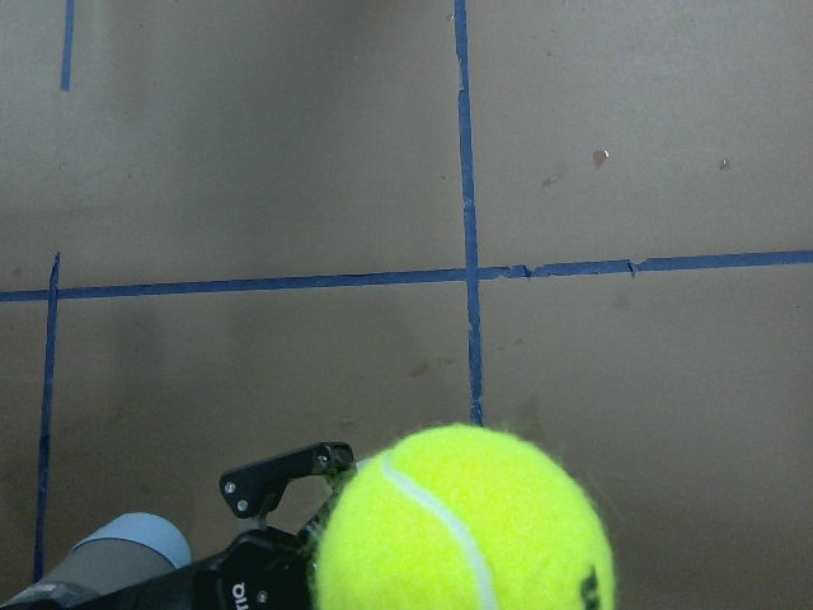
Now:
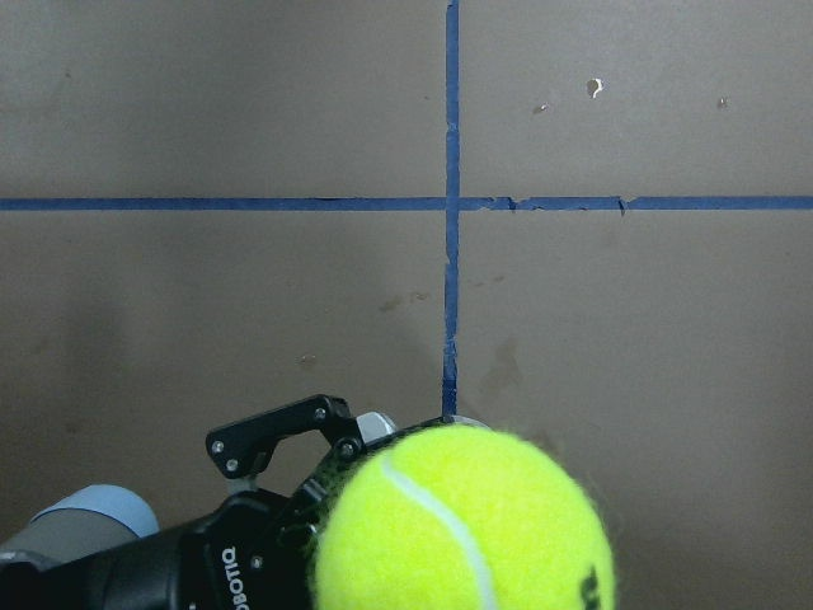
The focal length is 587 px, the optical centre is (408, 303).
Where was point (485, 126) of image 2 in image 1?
[499, 200]
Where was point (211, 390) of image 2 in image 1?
[264, 453]
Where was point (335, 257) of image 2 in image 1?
[368, 327]
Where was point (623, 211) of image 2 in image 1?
[633, 273]
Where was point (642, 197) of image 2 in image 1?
[651, 259]
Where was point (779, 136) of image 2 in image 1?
[782, 193]
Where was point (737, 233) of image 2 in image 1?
[746, 289]
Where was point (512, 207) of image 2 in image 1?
[528, 275]
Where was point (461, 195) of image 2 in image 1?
[480, 265]
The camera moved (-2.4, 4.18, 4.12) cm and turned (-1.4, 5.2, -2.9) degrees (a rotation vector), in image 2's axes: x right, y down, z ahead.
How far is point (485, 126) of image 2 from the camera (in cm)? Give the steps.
Match in image 1: (499, 200)
Lens distortion: small
Corrected for the turn = (499, 200) rotated by (1.4, -5.2, 2.9) degrees = (451, 190)
Disparity in y = 190 − 126 = 64 px
Pixels from centre = 190 − 303 = -113 px
Depth = (focal length × move down − pixels from centre × move ahead) ÷ disparity = (587 × 4.18 − (-113) × 4.12) ÷ 64 = (2453.66 − (-465.56)) ÷ 64 = 2919.22 ÷ 64 = 45.6 cm
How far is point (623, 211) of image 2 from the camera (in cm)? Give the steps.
Match in image 1: (633, 273)
Lens distortion: small
Corrected for the turn = (633, 273) rotated by (1.4, -5.2, 2.9) degrees = (576, 269)
Disparity in y = 269 − 211 = 58 px
Pixels from centre = 269 − 303 = -34 px
Depth = (focal length × move down − pixels from centre × move ahead) ÷ disparity = (587 × 4.18 − (-34) × 4.12) ÷ 58 = (2453.66 − (-140.08)) ÷ 58 = 2593.74 ÷ 58 = 44.7 cm
